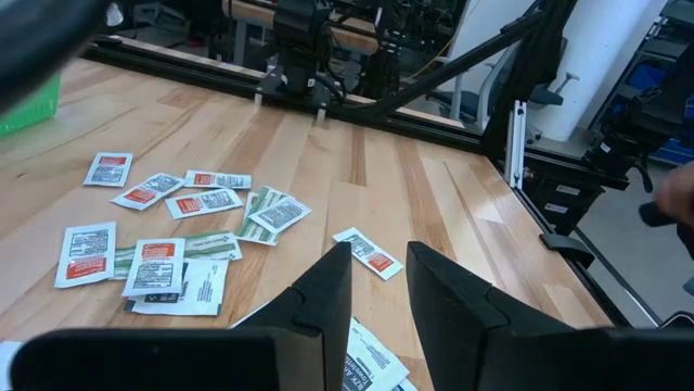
the packets located at (163, 252) sideways distance from gripper	0.150 m left
the packets located at (163, 252) distance to camera	0.261 m
